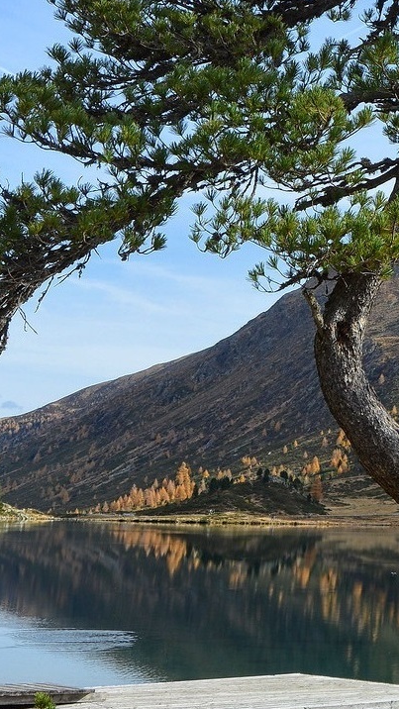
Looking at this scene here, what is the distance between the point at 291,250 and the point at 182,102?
229 cm

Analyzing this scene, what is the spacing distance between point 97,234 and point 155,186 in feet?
2.64

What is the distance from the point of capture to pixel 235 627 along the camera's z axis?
40.1m

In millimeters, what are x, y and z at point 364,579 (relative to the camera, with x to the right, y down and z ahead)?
(10610, 14476, 61316)

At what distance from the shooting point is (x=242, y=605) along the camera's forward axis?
4688 centimetres

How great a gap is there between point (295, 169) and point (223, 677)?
23.3 metres

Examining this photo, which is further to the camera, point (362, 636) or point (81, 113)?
point (362, 636)

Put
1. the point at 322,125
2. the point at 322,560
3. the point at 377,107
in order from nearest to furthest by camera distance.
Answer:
the point at 322,125 < the point at 377,107 < the point at 322,560

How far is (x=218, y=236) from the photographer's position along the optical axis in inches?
282

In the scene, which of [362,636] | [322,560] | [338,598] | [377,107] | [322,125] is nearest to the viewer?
[322,125]

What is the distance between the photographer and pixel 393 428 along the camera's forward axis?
743 cm

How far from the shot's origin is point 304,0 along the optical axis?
29.8ft

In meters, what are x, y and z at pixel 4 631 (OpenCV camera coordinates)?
(-7.85, 11.14, 37.75)

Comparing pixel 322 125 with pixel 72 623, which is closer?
pixel 322 125

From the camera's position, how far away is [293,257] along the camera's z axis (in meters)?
6.73

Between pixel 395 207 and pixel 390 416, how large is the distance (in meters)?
1.82

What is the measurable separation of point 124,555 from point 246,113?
241ft

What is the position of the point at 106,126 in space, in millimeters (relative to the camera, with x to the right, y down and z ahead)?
(-740, -1812, 7566)

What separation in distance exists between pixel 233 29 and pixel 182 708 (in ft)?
51.8

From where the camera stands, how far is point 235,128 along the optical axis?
7220mm

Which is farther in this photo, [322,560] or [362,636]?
[322,560]

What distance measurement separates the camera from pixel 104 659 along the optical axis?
31.2 meters

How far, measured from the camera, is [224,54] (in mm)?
8466
